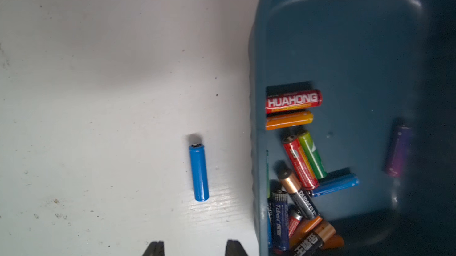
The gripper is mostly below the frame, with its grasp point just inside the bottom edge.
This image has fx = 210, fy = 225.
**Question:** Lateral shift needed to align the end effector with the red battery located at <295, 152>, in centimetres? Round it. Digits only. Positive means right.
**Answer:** +8

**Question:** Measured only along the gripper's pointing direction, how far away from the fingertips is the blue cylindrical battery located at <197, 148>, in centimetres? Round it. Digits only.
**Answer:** 9

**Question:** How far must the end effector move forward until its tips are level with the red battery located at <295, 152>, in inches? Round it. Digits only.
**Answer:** 3

